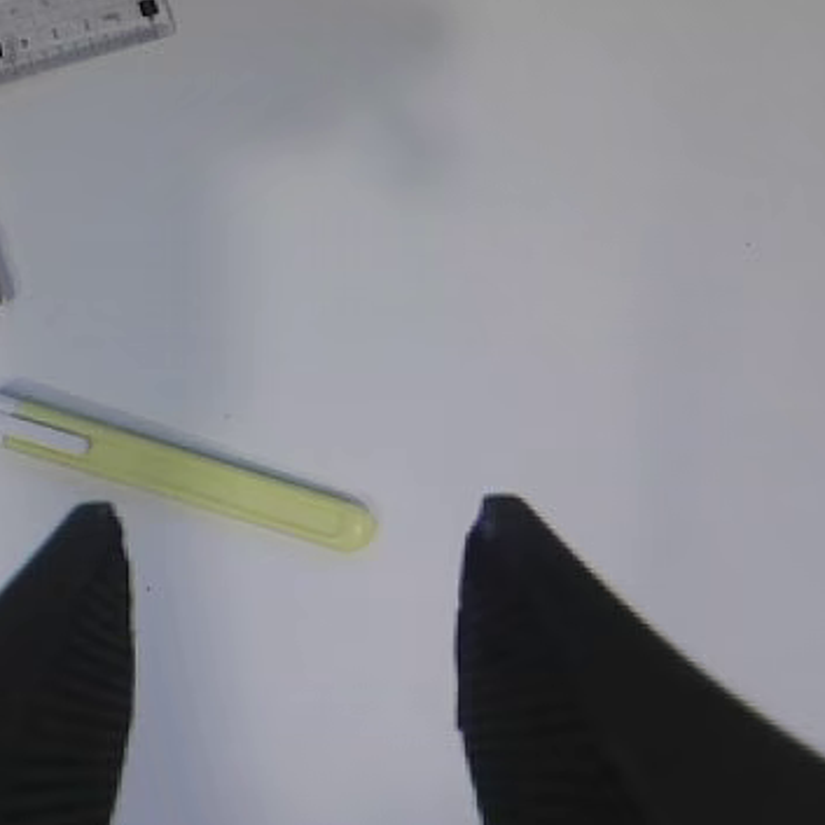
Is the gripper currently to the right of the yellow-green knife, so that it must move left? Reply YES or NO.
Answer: YES
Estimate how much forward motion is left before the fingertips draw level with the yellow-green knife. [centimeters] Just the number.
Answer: 20.2
